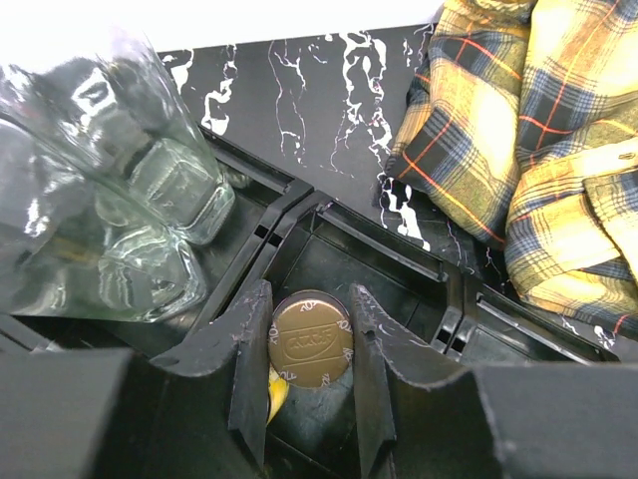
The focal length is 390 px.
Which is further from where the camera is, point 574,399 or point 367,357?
point 367,357

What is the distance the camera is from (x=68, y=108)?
0.134 meters

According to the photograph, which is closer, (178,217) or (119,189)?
(119,189)

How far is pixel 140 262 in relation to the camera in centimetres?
24.7

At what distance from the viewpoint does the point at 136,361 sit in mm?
34

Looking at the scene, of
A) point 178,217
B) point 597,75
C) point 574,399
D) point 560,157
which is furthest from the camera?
point 597,75

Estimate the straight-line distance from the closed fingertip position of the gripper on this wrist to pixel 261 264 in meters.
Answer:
0.085

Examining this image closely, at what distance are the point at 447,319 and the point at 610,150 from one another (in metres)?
0.181

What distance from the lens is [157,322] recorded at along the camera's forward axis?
0.963ft

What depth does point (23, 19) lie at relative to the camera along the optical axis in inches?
4.33

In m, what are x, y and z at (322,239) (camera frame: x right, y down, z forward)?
(0.002, -0.003, 0.306)

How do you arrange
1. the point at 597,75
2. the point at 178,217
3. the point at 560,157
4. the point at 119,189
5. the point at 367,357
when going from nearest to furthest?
the point at 367,357, the point at 119,189, the point at 178,217, the point at 560,157, the point at 597,75

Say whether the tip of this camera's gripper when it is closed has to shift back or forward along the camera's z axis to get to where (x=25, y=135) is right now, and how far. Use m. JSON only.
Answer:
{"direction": "back", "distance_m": 0.026}

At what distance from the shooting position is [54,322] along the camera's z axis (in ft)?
0.778

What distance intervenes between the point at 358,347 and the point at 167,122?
6.04 inches

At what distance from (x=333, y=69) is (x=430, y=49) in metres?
0.085

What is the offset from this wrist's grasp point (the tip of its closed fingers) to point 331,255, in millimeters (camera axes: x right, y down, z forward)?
(10, -9, 156)

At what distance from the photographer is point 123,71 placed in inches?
5.74

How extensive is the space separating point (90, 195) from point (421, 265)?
7.75 inches

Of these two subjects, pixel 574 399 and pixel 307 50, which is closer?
pixel 574 399

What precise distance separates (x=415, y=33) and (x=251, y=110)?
162 mm

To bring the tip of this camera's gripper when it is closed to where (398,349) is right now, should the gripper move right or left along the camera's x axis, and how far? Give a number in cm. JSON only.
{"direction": "right", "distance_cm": 1.9}

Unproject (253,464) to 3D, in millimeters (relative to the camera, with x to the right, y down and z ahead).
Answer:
(-13, 43, 75)

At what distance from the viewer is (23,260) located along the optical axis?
0.137 m

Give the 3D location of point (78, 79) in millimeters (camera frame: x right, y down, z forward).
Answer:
(-83, -56, 131)

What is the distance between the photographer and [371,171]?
323 millimetres

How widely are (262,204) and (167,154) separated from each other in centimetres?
11.4
